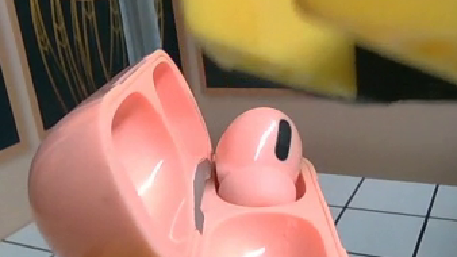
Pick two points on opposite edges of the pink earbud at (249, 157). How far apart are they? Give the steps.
Real size: about 1.5 cm
Edge pixels: (215, 157), (300, 157)
Size in the image = 300 - 215 = 85 px
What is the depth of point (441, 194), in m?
0.684
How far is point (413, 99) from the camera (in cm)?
16.9
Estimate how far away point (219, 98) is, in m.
0.898
